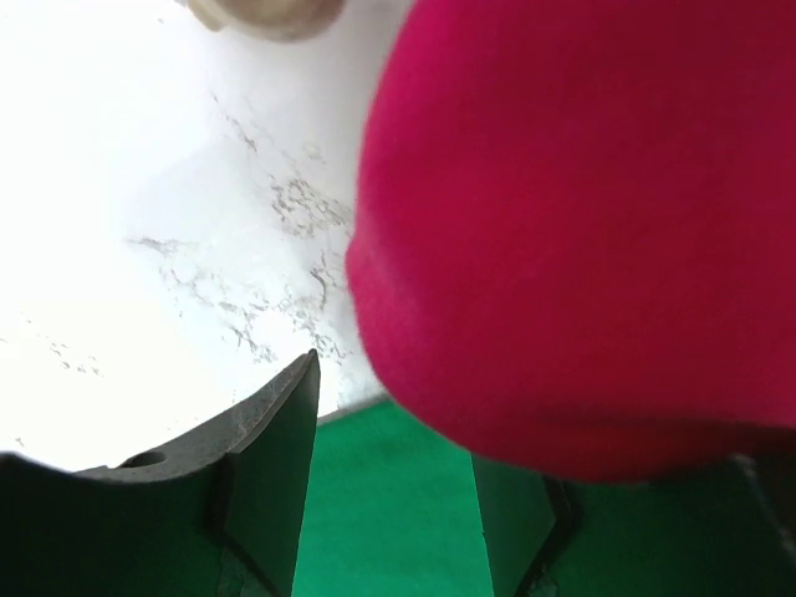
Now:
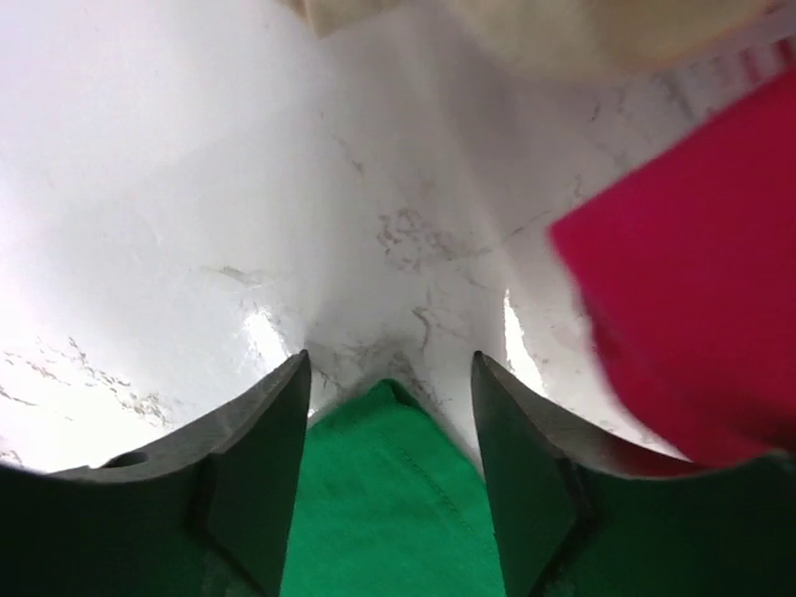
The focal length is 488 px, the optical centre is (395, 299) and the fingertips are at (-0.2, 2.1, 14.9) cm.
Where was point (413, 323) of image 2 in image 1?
[312, 284]
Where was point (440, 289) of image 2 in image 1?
[333, 251]
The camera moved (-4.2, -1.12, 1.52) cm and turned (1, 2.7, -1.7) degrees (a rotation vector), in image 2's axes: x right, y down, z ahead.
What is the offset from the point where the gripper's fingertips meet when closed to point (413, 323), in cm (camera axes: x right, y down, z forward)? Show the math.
Same point in image 1: (312, 284)
Lens distortion: small
Corrected for the turn = (312, 284) rotated by (-1, -2.7, 1.7) degrees = (289, 290)
Parallax in x = 289 - 413 = -124 px
Pixels from centre = 289 - 395 = -106 px
Depth = (focal length * move right - pixels from centre * move ahead) / parallax = (488 * (-4.2) - (-106) * 1.52) / (-124) = (-2049.6 - (-161.12)) / (-124) = -1888.48 / (-124) = 15.2 cm
Right of the camera = (x - centre x) * depth / focal length = (413 - 395) * 15.2 / 488 = 0.6 cm
Down from the camera = (y - centre y) * depth / focal length = (323 - 299) * 15.2 / 488 = 0.7 cm
From the fingertips = (right, down, depth) - fingertips = (0.6, 0.7, 15.2) - (-0.2, 2.1, 14.9) = (0.8, -1.4, 0.3) cm
Between the fingers? maybe
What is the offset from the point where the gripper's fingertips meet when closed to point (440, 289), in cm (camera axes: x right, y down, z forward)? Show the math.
Same point in image 1: (333, 251)
Lens distortion: small
Corrected for the turn = (333, 251) rotated by (-1, -2.7, 1.7) degrees = (311, 257)
Parallax in x = 311 - 440 = -129 px
Pixels from centre = 311 - 395 = -84 px
Depth = (focal length * move right - pixels from centre * move ahead) / parallax = (488 * (-4.2) - (-84) * 1.52) / (-129) = (-2049.6 - (-127.68)) / (-129) = -1921.92 / (-129) = 14.9 cm
Right of the camera = (x - centre x) * depth / focal length = (440 - 395) * 14.9 / 488 = 1.4 cm
Down from the camera = (y - centre y) * depth / focal length = (289 - 299) * 14.9 / 488 = -0.3 cm
From the fingertips = (right, down, depth) - fingertips = (1.4, -0.3, 14.9) - (-0.2, 2.1, 14.9) = (1.6, -2.4, 0.0) cm
Between the fingers? no
